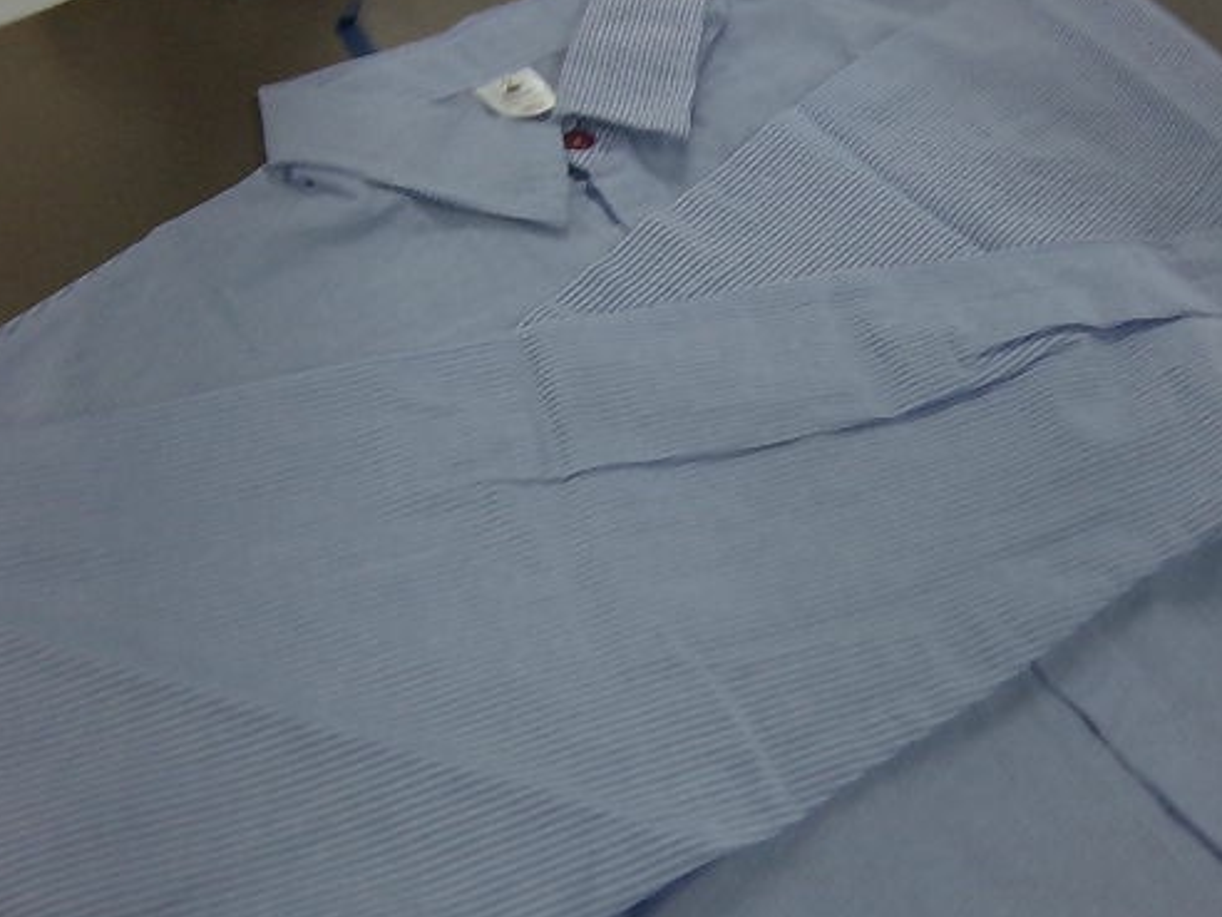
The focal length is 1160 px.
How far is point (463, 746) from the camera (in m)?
0.303
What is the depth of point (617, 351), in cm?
38.1
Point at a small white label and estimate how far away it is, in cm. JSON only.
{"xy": [520, 93], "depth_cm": 44.7}
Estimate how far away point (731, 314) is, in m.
0.395
